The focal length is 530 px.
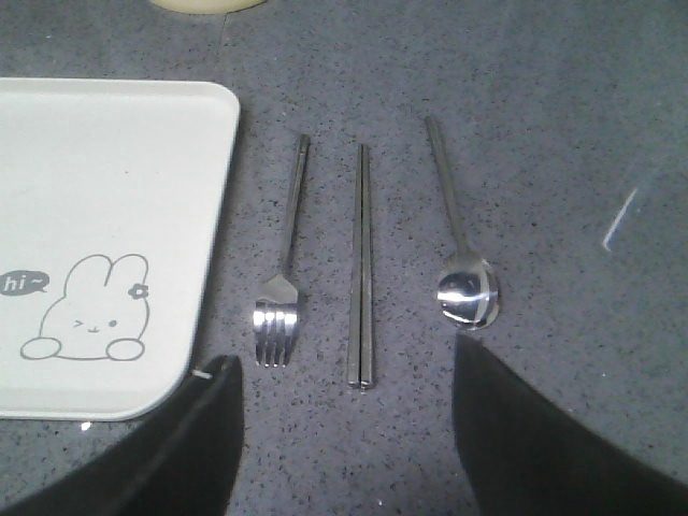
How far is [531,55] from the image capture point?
1.505 feet

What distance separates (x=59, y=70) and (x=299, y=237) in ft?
0.88

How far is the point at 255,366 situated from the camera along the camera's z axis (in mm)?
292

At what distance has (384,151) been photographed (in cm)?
39.0

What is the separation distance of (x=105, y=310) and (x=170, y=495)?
264 mm

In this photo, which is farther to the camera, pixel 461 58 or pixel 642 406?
pixel 461 58

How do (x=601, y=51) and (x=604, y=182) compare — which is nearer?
(x=604, y=182)

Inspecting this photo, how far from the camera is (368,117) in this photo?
0.41 m

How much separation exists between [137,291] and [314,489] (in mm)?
154

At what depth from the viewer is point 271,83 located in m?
0.44

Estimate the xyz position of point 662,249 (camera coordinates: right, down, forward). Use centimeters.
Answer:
(20.4, 0.3, 33.9)

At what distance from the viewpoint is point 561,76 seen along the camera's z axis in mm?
442

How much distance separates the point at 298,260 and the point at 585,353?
6.86 inches

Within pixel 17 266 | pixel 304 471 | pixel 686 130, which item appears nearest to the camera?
pixel 304 471

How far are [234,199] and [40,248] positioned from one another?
0.12 m

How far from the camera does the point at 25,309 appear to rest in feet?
1.02

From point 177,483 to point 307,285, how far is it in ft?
0.81

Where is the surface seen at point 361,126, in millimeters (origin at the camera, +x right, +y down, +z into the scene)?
(16, -92, 407)

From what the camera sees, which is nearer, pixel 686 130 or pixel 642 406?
pixel 642 406

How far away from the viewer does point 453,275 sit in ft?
1.07

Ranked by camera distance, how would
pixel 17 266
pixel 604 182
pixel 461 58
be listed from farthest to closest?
pixel 461 58, pixel 604 182, pixel 17 266

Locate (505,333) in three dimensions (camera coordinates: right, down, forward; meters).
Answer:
(0.094, 0.050, 0.304)

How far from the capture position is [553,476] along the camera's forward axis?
0.226 ft
